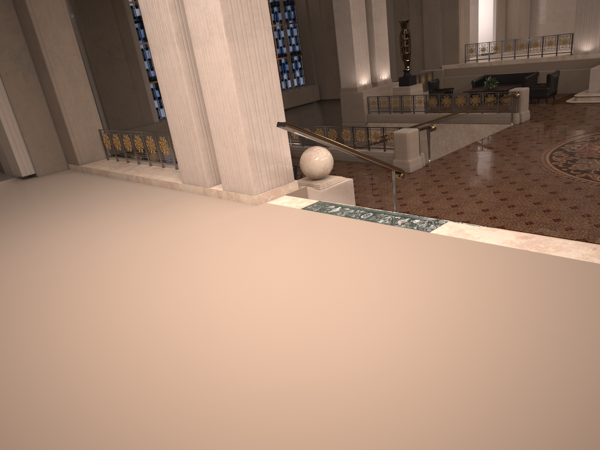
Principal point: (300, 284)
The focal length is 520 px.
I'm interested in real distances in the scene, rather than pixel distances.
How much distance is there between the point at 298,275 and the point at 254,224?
65.0 inches

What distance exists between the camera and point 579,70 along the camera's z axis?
15815mm

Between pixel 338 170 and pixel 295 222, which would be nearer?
pixel 295 222

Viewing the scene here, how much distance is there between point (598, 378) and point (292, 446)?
65.4 inches

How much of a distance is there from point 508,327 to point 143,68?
728 inches

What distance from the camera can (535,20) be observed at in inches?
846

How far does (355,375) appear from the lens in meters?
3.08

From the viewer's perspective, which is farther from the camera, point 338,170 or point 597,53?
point 597,53

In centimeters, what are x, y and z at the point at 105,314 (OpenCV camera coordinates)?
(-162, 26, 431)

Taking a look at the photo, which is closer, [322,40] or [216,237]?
[216,237]

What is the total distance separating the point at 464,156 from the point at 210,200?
254 inches

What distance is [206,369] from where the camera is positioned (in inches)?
132

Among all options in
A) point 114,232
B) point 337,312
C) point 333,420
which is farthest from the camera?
point 114,232

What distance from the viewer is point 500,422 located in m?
2.56

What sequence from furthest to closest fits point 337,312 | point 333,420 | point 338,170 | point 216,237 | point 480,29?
point 480,29 → point 338,170 → point 216,237 → point 337,312 → point 333,420

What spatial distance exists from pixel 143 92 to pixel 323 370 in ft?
59.4

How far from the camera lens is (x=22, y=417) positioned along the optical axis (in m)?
3.17

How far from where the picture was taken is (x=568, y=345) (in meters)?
3.04

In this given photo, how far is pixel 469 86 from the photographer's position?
18509mm

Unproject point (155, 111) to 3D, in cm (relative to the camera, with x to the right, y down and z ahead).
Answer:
(-536, -642, 1914)

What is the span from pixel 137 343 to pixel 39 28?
8465 mm

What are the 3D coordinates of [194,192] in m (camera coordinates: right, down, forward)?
(-1.55, -1.35, 7.57)

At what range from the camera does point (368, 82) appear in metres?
16.8
